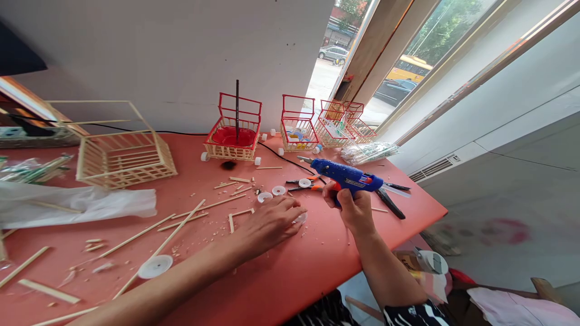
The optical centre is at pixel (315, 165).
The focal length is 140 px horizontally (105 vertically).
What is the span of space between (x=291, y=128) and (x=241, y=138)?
0.160m

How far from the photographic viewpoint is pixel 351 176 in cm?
19.1

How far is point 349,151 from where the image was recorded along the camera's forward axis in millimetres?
476

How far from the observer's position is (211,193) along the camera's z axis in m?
0.314

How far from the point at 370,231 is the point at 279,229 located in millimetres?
145

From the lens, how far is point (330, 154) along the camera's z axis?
0.534 m

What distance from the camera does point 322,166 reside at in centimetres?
19.1

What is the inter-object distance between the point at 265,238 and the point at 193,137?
403 millimetres

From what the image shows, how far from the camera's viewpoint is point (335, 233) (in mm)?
316

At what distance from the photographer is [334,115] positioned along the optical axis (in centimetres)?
67.2

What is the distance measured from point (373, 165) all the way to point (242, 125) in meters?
0.480

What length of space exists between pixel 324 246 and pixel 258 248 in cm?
14.6

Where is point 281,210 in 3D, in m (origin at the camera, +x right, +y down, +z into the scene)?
(-0.057, 0.101, 0.244)

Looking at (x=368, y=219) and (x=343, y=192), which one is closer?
(x=343, y=192)

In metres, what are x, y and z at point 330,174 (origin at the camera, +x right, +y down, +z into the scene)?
(0.021, 0.017, 0.195)

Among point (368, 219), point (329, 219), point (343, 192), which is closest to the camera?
point (343, 192)

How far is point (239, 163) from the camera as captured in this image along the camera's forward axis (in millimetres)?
394

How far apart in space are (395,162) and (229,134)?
670 mm

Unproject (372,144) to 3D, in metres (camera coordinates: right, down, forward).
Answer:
(0.212, -0.098, 0.535)

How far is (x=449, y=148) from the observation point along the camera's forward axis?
19.34 inches

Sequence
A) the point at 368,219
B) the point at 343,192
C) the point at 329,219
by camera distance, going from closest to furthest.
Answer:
the point at 343,192 → the point at 368,219 → the point at 329,219
